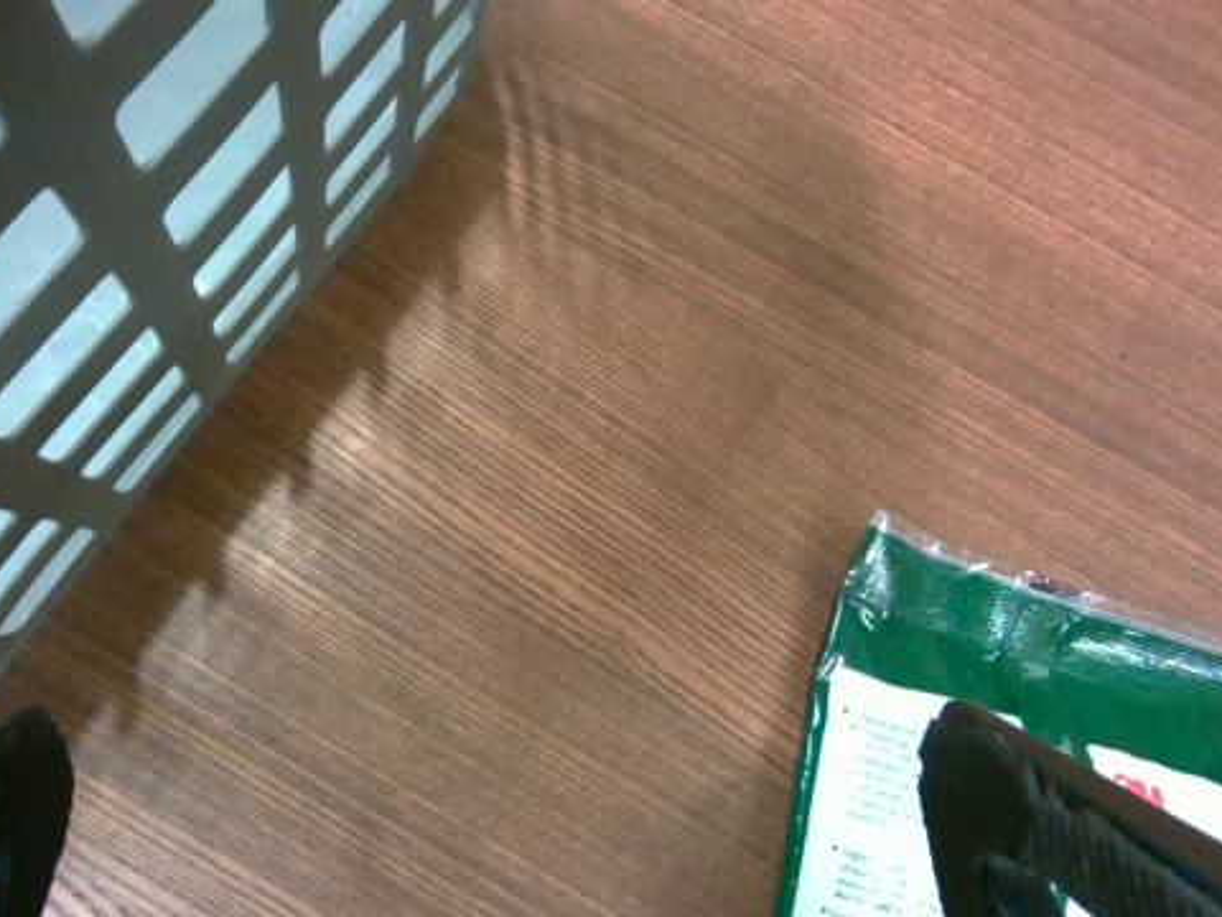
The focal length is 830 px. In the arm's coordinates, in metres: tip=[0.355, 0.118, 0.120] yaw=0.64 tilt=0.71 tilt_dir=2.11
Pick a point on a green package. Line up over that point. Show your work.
Green package: pixel (1129, 691)
Going straight down, the gripper lands at: (455, 706)
Error right in the image ≈ 0.194 m
Error up in the image ≈ 0.005 m
Image right, in the arm's axes = (cos(yaw), sin(yaw)) = (cos(0.64), sin(0.64)) = (0.802, 0.597)
Image up, in the arm's axes = (-sin(yaw), cos(yaw)) = (-0.597, 0.802)
Move = error right · image right + error up · image up = 0.194 · (0.802, 0.597) + 0.005 · (-0.597, 0.802) = (0.153, 0.120) m
Goal = tip + move = (0.355, 0.118) + (0.153, 0.120) = (0.508, 0.238) m
Length of the move = √(0.153² + 0.120²) = 0.194 m
Lined up already (within 0.02 m)? 0.194 ≥ 0.02, so no
